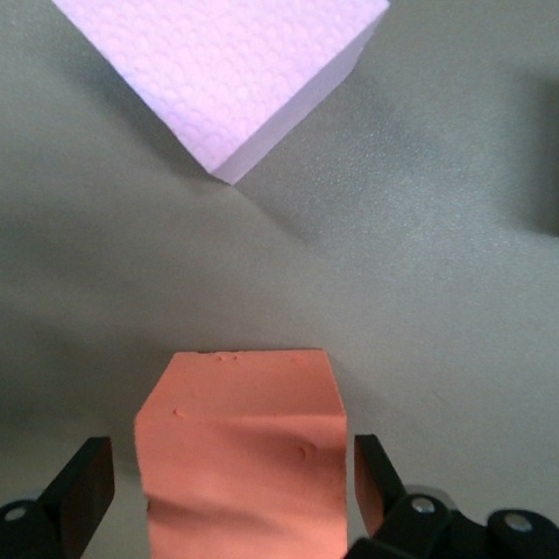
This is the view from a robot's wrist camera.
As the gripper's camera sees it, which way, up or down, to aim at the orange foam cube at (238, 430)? up
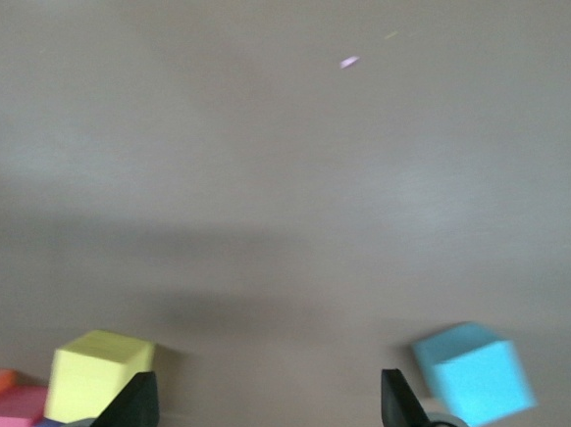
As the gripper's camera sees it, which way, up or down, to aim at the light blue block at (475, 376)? down
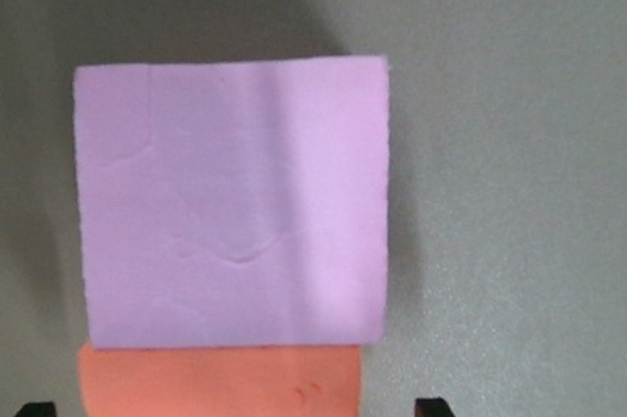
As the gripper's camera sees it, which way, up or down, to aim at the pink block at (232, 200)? up
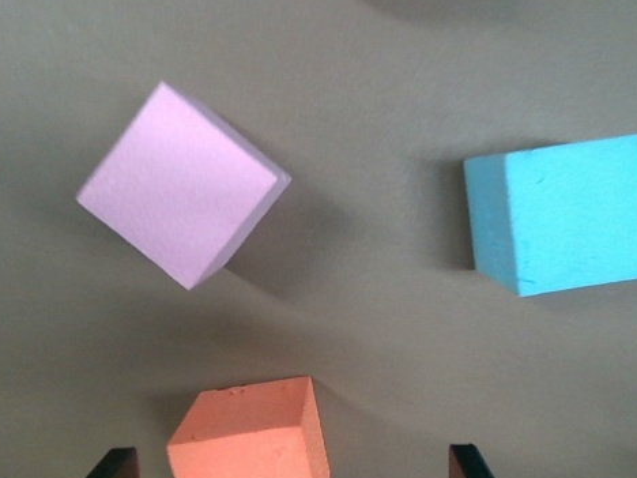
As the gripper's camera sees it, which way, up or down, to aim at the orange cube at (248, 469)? down
